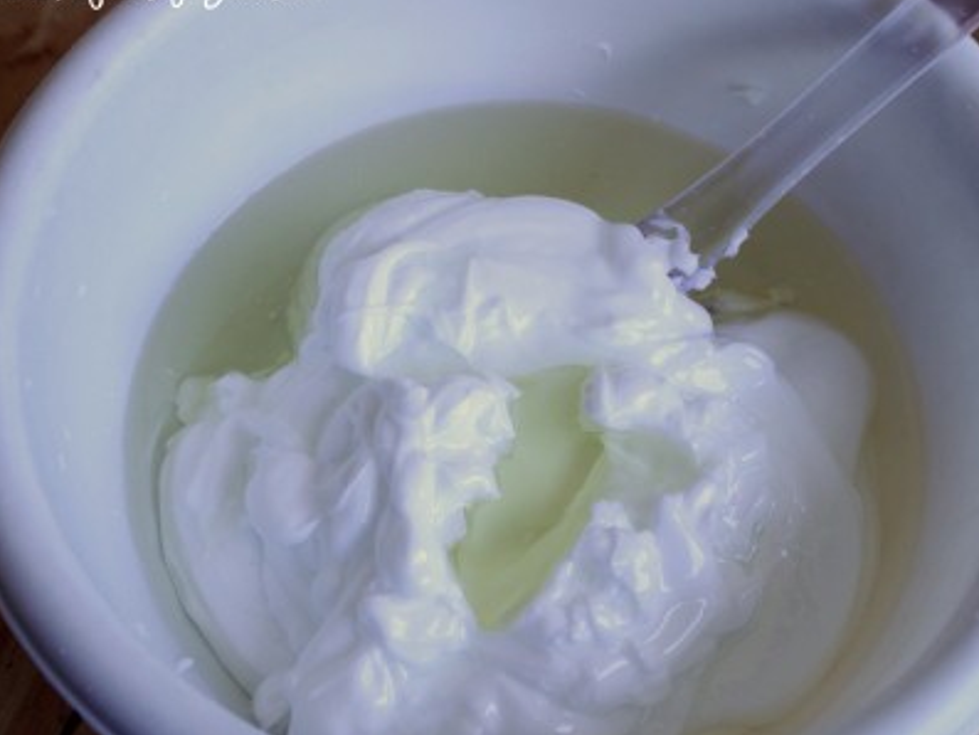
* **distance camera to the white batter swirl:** 388 millimeters
